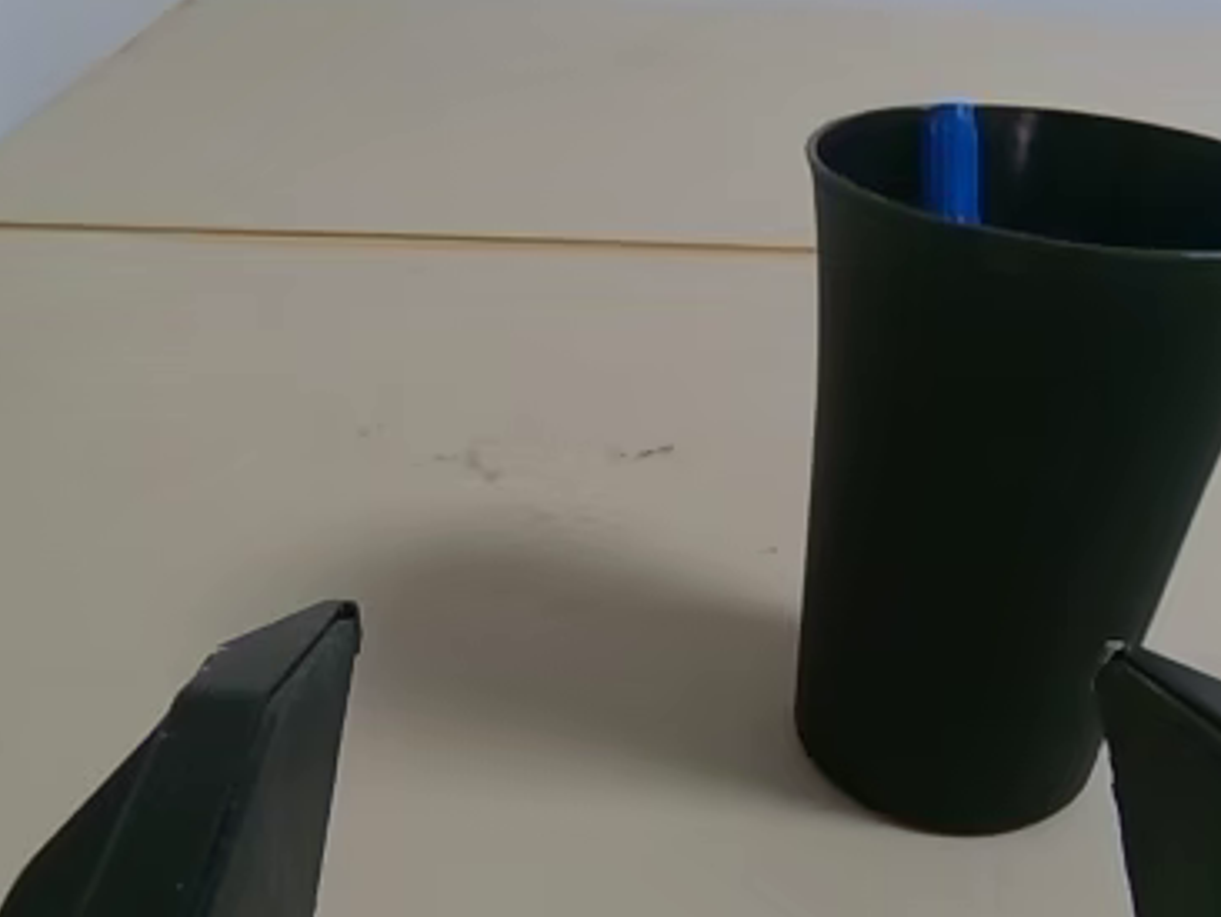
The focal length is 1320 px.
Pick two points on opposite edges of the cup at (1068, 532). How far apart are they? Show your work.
Real span ≈ 13.0 cm
Edges: (1062, 804), (1079, 114)
Apparent span = √((1079 − 1062)² + (804 − 114)²) = 690 px
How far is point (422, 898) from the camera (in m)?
0.237
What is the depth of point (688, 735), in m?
0.278
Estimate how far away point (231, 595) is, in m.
0.313
